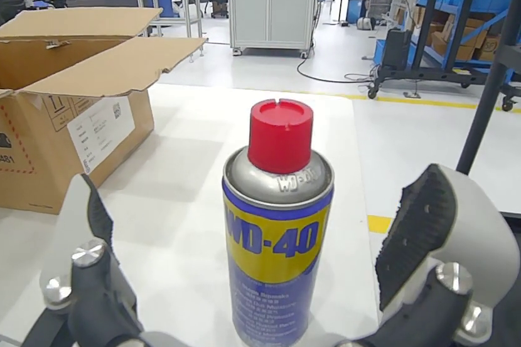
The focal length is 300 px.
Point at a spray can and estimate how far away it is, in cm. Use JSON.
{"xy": [277, 184], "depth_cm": 15.5}
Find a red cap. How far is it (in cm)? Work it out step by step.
Location: (280, 141)
Edge pixels: (277, 173), (283, 99)
Size in the image = √((283 - 277)² + (173 - 99)²) = 74 px
Real size ≈ 4.0 cm
Depth = focal length × real size / size in the image = 300 × 4.0 / 74 = 16.2 cm
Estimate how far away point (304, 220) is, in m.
0.159
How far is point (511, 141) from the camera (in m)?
1.784
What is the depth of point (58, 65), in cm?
49.7
